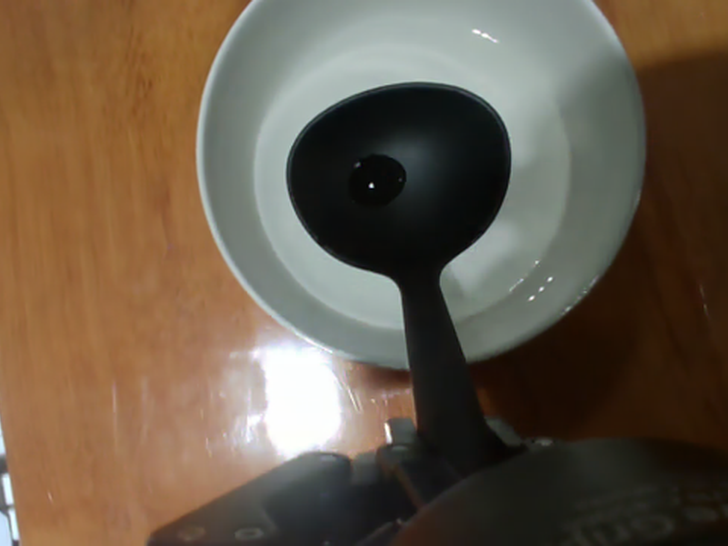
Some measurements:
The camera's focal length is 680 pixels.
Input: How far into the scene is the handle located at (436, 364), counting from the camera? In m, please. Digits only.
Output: 0.172
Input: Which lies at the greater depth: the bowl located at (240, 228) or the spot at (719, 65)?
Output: spot at (719, 65)
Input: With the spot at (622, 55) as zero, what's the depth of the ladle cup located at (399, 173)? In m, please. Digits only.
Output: -0.041
